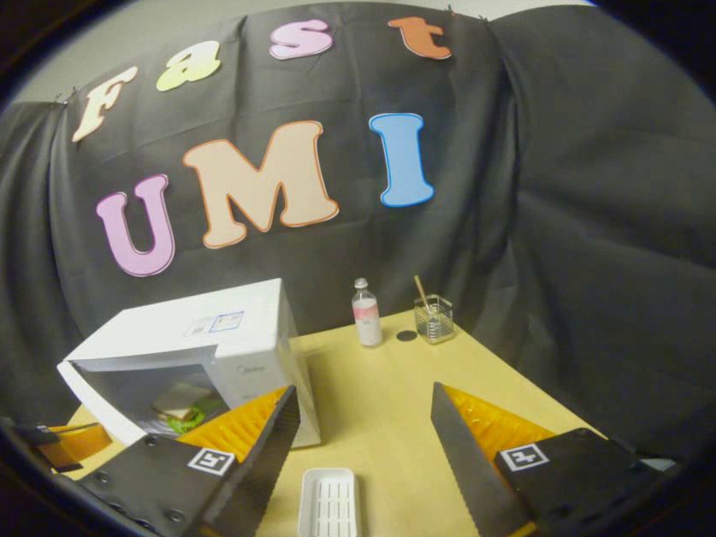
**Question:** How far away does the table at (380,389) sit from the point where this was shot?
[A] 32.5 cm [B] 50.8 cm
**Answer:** [B]

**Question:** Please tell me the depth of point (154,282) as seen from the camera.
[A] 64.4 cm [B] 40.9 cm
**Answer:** [A]

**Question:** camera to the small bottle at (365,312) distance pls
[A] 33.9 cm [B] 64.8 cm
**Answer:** [B]

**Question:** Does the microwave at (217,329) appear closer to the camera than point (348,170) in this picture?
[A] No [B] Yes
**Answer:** [B]

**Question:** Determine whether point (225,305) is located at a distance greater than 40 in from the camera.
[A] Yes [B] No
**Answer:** [B]

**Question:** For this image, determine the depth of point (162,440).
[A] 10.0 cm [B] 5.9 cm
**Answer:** [B]

